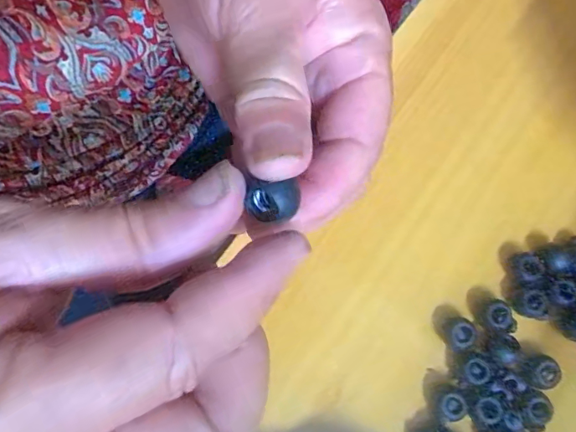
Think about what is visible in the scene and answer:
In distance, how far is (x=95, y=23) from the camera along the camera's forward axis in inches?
7.98

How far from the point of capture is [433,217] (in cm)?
25.2

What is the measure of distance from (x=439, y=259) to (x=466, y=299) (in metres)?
0.024

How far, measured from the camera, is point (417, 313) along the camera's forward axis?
9.28 inches

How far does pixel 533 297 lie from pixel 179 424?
194 millimetres

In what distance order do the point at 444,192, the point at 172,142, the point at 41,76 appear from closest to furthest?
1. the point at 41,76
2. the point at 444,192
3. the point at 172,142

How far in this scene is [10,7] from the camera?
17.5cm

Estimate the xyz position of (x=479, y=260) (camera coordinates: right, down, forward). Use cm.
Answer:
(9.9, 2.3, 24.4)

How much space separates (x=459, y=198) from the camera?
254mm

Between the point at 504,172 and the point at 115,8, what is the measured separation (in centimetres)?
21.3

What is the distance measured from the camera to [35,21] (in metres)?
0.185

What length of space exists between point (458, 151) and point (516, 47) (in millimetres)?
82

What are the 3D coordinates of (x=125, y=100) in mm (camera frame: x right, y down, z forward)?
(-87, -62, 248)

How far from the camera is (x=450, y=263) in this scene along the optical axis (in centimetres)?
24.5

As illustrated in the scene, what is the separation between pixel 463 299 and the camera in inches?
9.31

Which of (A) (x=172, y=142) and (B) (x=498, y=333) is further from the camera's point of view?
(A) (x=172, y=142)

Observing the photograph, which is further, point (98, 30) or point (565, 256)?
point (565, 256)

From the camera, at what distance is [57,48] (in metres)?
0.196

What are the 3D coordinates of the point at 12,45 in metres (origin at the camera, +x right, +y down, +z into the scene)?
(-0.109, -0.067, 0.183)

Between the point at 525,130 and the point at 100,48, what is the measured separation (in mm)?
229

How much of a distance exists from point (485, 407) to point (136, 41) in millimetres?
240

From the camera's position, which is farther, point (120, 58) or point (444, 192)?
point (444, 192)

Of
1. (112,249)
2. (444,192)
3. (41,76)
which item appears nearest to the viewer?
(112,249)
